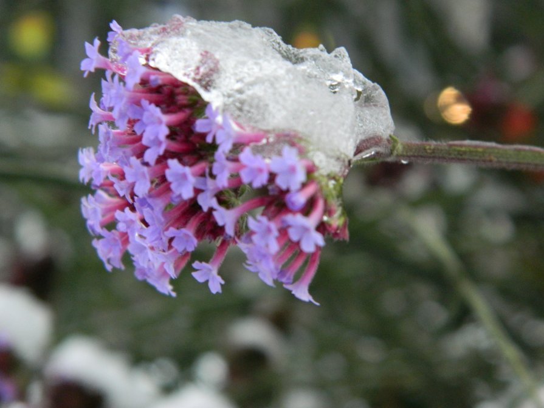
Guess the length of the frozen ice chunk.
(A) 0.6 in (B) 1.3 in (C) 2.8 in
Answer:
B
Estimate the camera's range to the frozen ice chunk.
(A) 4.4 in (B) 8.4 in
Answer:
A
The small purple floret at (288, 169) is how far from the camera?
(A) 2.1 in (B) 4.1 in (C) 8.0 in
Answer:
B
